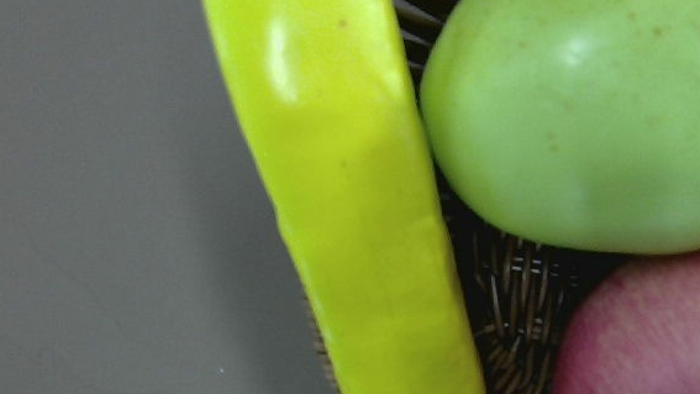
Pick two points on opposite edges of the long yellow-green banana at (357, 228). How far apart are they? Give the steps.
True size ≈ 3.3 cm
Edge pixels: (287, 246), (439, 208)
Size in pixels = √((439 - 287)² + (246 - 208)²) = 157 px
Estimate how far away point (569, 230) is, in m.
0.108
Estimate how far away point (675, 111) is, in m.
0.092
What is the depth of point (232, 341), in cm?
22.6
